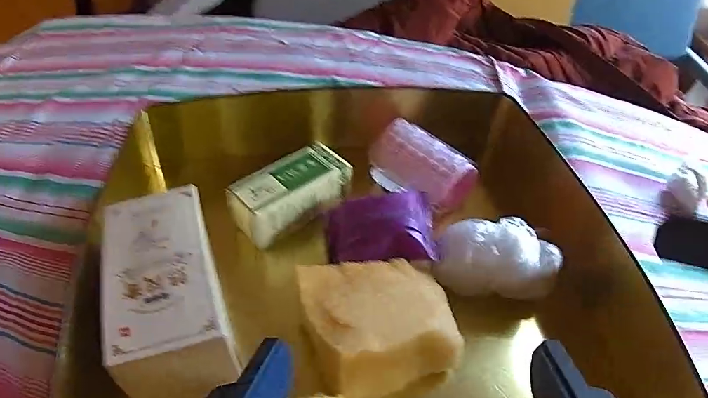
1. Relative to the white plastic wad, is steering to the left a move away from or toward it?
Away from
2. If the arm slides the yellow sponge to the right in the image, does that move it away from or toward the white plastic wad?
Toward
3. Which side of the white box at (160, 279) do I nudge, right or left, so it ends up farther from the middle of the image?
Right
4. If someone wrongly assumed the yellow sponge and the pink roller were equally far from the camera, would they overestimate or underestimate how big the yellow sponge is compared with the pink roller?
Overestimate
